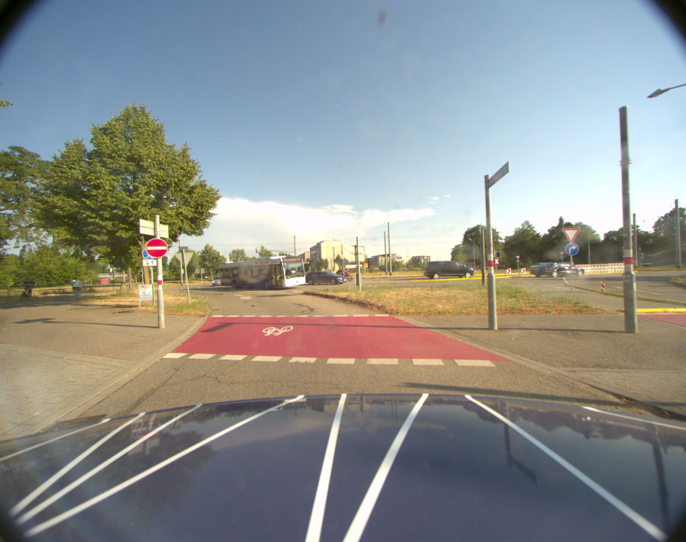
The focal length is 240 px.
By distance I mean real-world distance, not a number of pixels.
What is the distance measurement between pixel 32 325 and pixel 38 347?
511 centimetres

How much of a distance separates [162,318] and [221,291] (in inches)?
591

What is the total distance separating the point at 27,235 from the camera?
22302mm

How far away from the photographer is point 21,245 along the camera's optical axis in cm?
2454

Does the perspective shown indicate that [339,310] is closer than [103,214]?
Yes

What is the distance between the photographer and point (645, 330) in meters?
5.52

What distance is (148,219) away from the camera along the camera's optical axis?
12044 mm

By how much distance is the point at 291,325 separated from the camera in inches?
305

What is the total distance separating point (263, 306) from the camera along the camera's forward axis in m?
12.6

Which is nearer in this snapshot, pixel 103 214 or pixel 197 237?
pixel 103 214

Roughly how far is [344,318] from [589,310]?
24.6 ft

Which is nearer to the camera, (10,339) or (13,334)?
(10,339)

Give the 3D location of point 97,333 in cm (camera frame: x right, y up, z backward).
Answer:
(-770, -187, -751)

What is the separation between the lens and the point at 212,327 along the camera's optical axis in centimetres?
799

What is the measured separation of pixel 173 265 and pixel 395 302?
6398cm

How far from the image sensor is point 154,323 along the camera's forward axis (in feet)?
29.5

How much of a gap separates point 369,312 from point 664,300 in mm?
11632

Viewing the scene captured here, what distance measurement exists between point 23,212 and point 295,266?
28.5 meters

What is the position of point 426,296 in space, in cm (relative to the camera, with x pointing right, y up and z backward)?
(408, -115, -1201)

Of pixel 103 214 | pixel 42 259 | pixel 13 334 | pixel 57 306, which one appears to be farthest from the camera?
pixel 42 259

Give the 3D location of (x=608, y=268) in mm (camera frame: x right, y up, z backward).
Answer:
(31270, 656, -28559)

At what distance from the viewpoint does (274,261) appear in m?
21.2

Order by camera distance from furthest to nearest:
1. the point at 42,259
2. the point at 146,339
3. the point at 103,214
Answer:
the point at 42,259
the point at 103,214
the point at 146,339
